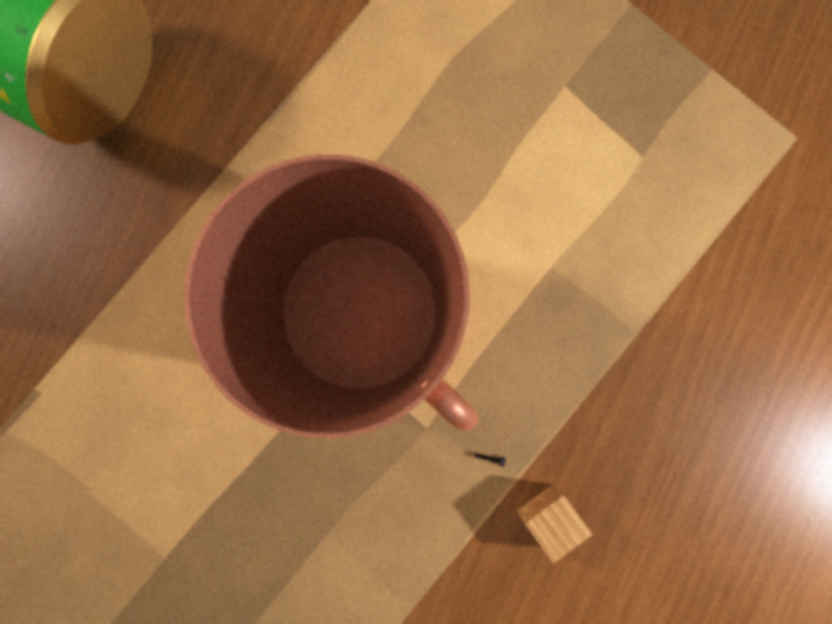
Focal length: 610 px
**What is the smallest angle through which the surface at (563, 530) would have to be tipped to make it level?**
0°

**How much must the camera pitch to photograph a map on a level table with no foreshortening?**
3°

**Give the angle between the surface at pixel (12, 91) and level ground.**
51°

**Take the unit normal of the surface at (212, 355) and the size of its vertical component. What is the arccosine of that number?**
89°

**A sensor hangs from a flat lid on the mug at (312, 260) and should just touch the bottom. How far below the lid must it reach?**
125 mm

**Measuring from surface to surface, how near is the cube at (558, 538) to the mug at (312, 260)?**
71 mm

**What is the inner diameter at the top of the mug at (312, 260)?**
96 mm

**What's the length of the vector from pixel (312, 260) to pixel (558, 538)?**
196 mm

